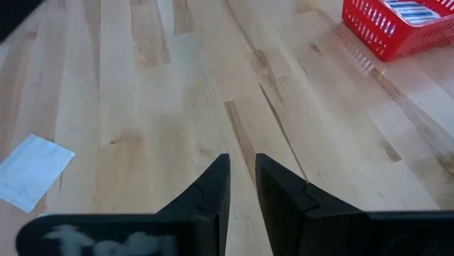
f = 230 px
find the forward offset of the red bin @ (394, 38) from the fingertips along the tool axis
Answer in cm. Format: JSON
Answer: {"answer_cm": 15.3}
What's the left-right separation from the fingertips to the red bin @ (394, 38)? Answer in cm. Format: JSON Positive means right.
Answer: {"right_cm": 16.0}
